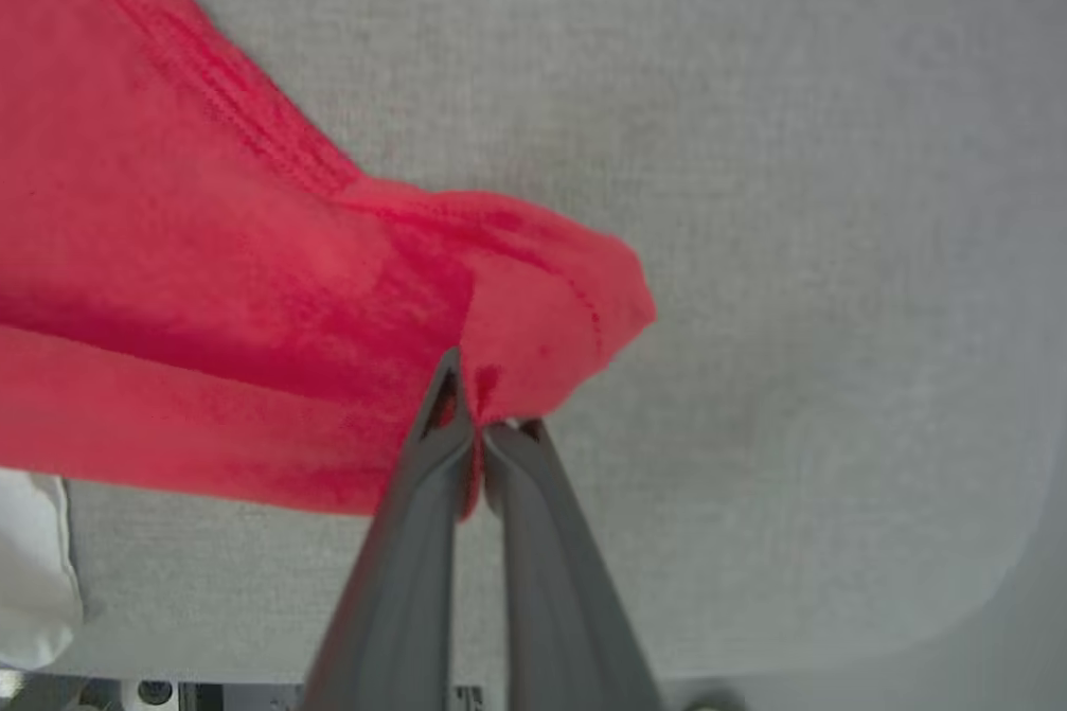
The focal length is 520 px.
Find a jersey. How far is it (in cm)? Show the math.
Pixel: (113, 219)
Edge pixels: (175, 491), (237, 48)
Size in pixels = sqrt((237 - 175)^2 + (491 - 48)^2) = 447 px
Physical size ≈ 13.6 cm
Distance = focal length * physical size / size in pixels = 520 * 13.6 / 447 = 15.8 cm
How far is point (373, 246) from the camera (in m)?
0.151
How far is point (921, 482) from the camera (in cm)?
17.5
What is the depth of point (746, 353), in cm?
16.5
